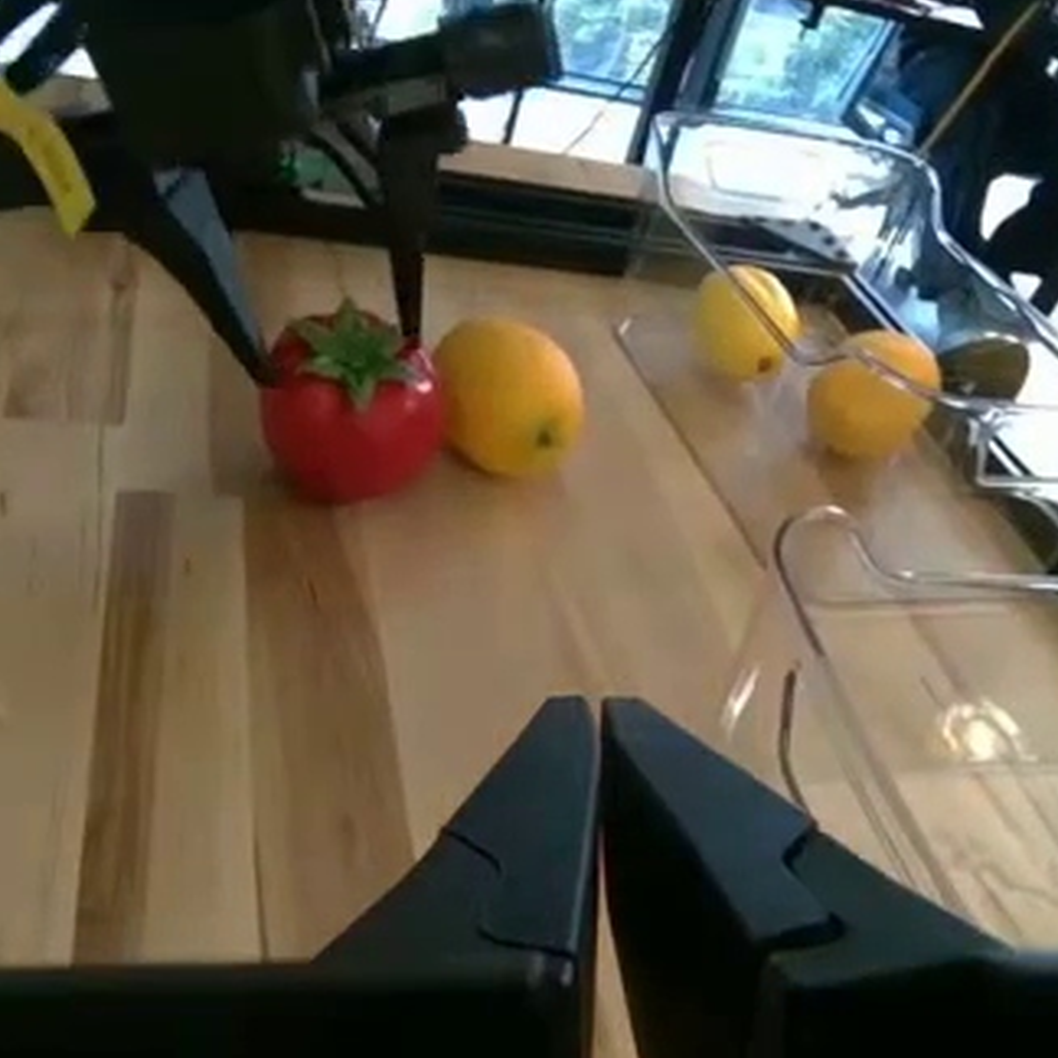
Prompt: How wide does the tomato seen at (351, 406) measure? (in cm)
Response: Approx. 6.4 cm

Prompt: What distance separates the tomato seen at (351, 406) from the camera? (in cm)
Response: Approx. 36.7 cm

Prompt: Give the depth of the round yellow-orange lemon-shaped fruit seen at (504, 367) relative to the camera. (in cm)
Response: Approx. 41.8 cm

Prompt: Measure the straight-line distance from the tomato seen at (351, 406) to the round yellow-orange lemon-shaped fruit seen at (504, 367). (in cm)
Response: Approx. 7.7 cm

